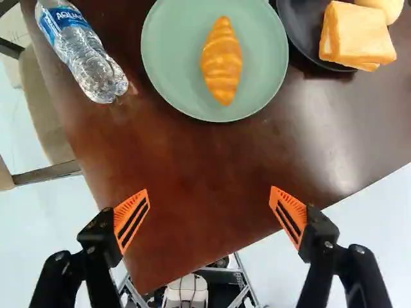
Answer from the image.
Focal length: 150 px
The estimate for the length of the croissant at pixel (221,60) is 0.141 meters.
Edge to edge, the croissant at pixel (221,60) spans 0.064 meters.
